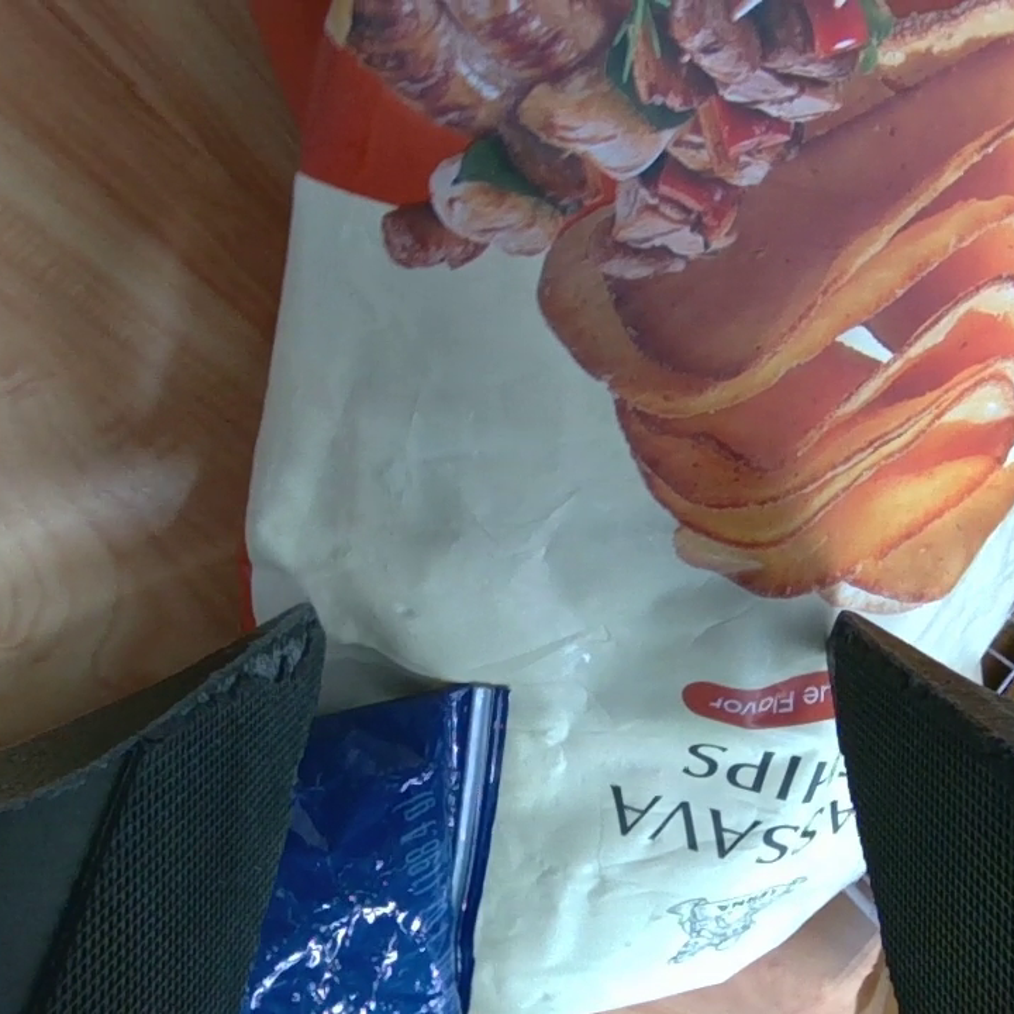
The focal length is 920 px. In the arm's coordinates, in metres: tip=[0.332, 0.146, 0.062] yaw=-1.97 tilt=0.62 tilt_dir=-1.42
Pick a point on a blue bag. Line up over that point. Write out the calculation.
Blue bag: pixel (368, 931)
Where the gripper would land: (573, 632)
Error right in the image: about -0.043 m
Error up in the image: about -0.041 m
Image right, in the arm's axes = (cos(yaw), sin(yaw)) = (cos(-1.97), sin(-1.97)) = (-0.389, -0.921)
Image up, in the arm's axes = (-sin(yaw), cos(yaw)) = (0.921, -0.389)
Move = error right * image right + error up * image up = -0.043 * (-0.389, -0.921) + (-0.041) * (0.921, -0.389) = (-0.021, 0.056) m
Target = tip + move = (0.332, 0.146) + (-0.021, 0.056) = (0.311, 0.202) m
Distance to move = sqrt((-0.021)^2 + 0.056^2) = 0.060 m
Already lined up (within 0.02 m)? 0.060 >= 0.02, so no
